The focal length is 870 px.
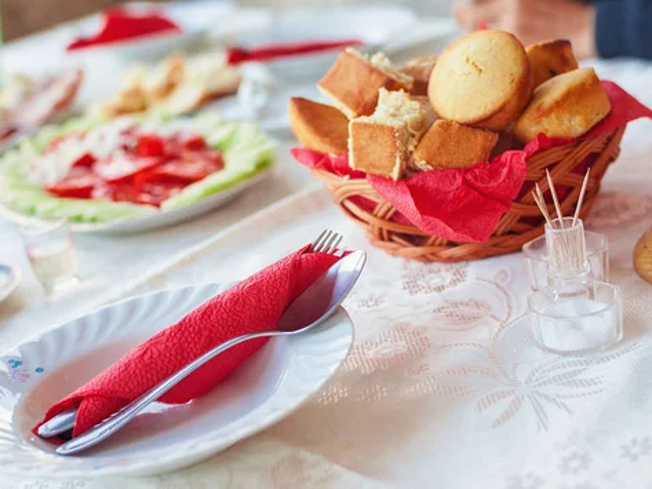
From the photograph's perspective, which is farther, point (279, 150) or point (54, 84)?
point (54, 84)

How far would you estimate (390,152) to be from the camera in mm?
857

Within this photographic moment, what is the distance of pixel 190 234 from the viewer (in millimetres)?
1220

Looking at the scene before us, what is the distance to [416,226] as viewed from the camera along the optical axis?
0.90 metres

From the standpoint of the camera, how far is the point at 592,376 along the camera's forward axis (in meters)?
0.69

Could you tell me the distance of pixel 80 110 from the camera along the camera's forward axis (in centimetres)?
197

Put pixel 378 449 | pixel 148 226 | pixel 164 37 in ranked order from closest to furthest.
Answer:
pixel 378 449, pixel 148 226, pixel 164 37

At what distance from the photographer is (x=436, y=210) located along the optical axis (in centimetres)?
85

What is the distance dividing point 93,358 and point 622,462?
1.58 ft

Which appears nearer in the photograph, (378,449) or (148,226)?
(378,449)

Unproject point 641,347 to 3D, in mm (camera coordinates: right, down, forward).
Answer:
(263, 86, 714)

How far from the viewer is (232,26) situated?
2.48m

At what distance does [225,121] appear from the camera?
4.92 feet

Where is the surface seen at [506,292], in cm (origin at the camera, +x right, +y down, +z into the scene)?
(18, 5, 87)

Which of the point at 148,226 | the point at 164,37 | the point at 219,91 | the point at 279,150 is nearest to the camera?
the point at 148,226

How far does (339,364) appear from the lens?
2.18 feet

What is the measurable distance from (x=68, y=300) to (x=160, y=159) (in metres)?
0.34

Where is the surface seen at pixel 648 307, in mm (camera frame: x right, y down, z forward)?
(291, 57, 774)

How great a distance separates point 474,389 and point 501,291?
18cm

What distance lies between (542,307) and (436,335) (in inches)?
4.3

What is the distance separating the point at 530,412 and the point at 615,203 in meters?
0.42

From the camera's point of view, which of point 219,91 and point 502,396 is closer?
point 502,396

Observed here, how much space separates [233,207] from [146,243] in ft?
0.47
